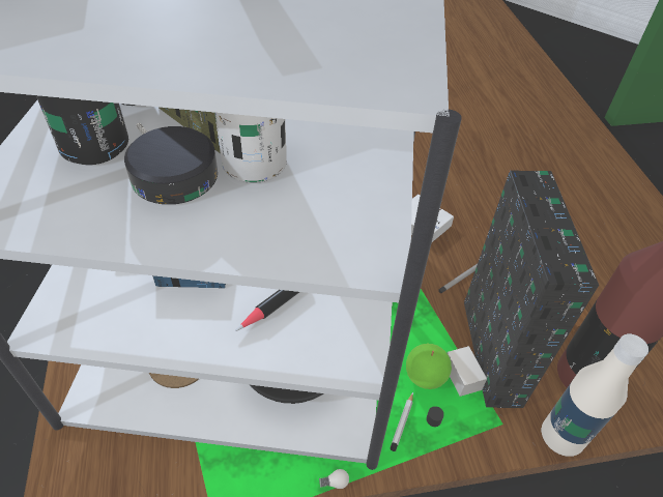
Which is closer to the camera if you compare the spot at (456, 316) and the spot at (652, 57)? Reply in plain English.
Of the spot at (456, 316) and the spot at (652, 57), the shallower in depth is the spot at (456, 316).
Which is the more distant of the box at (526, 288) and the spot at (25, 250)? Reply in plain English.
Comparing how far the box at (526, 288) and the spot at (25, 250) are from the camera, the farther is the box at (526, 288).
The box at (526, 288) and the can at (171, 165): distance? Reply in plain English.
The segment joining the box at (526, 288) and the can at (171, 165) has a length of 42.1 cm.
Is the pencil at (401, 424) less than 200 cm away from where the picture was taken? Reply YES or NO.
YES
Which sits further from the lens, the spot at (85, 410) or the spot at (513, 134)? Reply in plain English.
For the spot at (513, 134) versus the spot at (85, 410), the deeper object is the spot at (513, 134).
